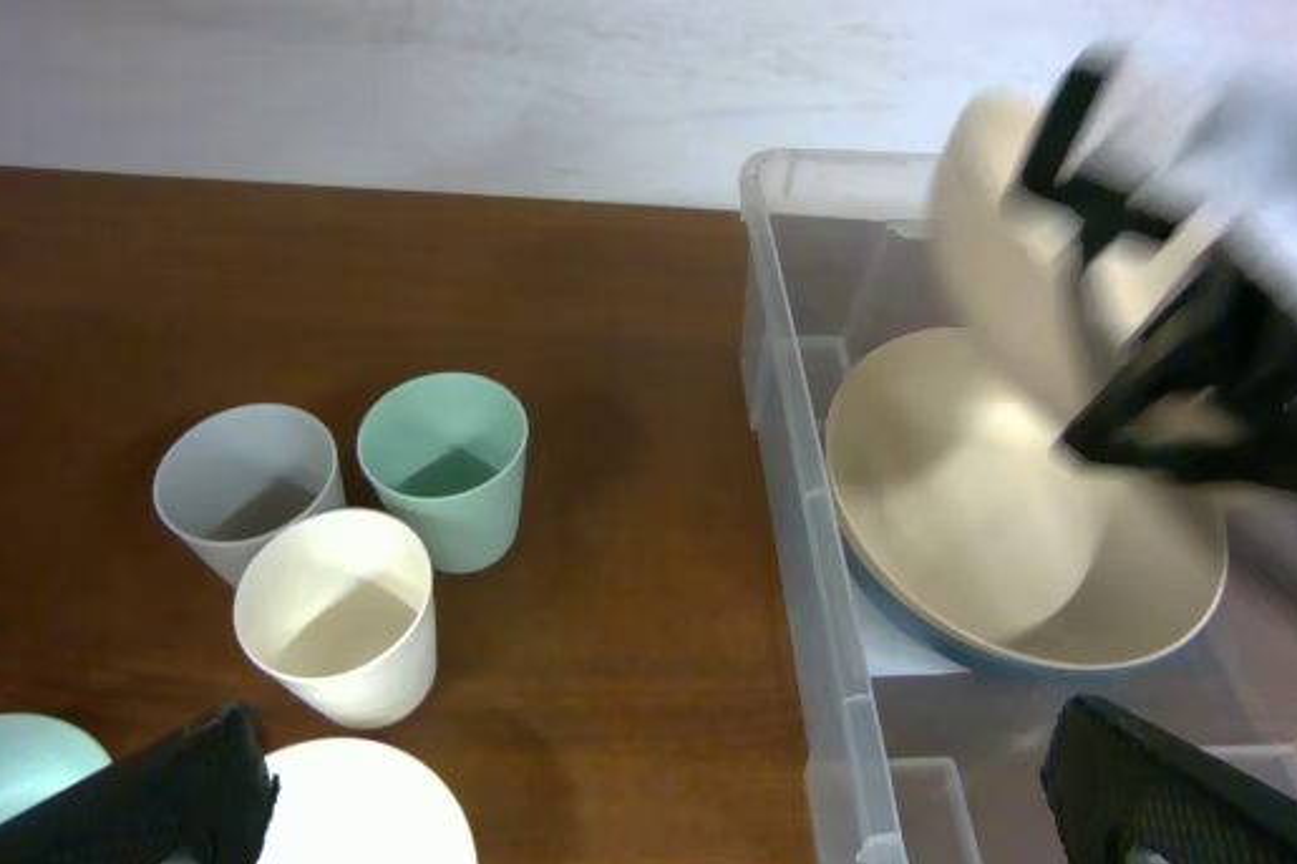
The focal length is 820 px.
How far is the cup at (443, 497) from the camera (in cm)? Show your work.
True size ≈ 9.7 cm
Edges: (443, 374), (443, 570)
Apparent size = 570 - 374 = 196 px
Distance = focal length × true size / apparent size = 820 × 9.7 / 196 = 40.6 cm
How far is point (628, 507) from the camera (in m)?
0.460
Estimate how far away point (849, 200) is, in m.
0.469
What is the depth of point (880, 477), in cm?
47.0
